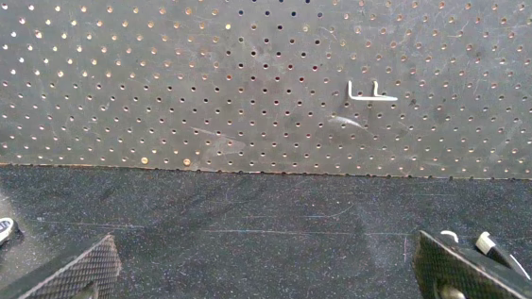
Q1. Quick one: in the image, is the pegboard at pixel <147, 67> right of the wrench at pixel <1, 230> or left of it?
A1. right

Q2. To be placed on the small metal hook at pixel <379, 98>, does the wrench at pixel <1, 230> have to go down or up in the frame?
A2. up

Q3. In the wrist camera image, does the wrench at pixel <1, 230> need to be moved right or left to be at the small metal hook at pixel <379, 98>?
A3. right

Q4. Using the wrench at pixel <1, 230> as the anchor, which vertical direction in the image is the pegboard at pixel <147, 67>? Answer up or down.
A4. up

